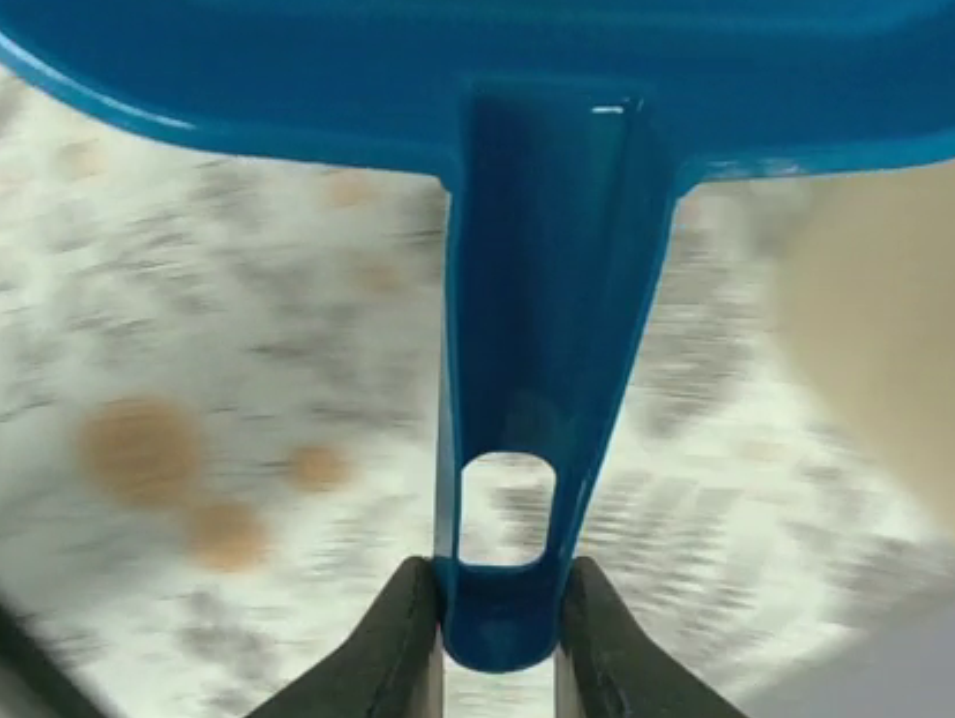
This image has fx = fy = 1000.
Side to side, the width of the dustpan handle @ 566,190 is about 0.02 meters.
